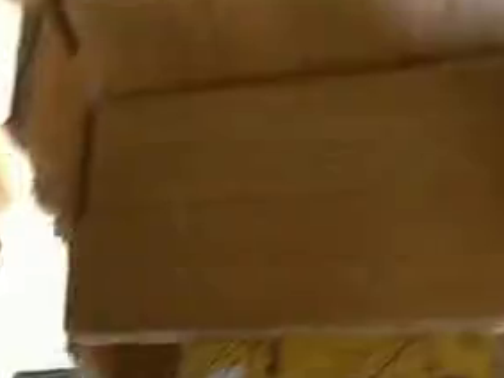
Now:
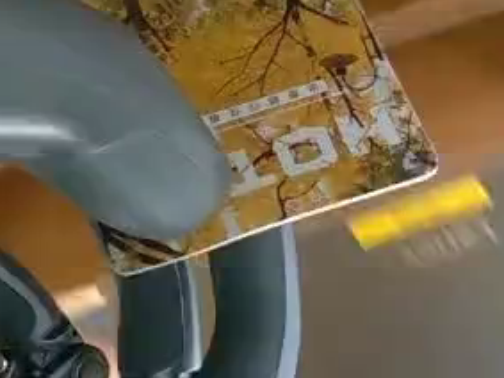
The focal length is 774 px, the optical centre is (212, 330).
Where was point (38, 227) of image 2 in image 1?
out of view
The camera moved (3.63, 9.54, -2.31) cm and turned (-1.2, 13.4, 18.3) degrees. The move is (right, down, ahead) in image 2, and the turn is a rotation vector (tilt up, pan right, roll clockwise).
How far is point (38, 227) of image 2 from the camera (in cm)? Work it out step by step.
Same point in image 1: out of view, so can't triangulate
Estimated depth ≈ 26.8 cm
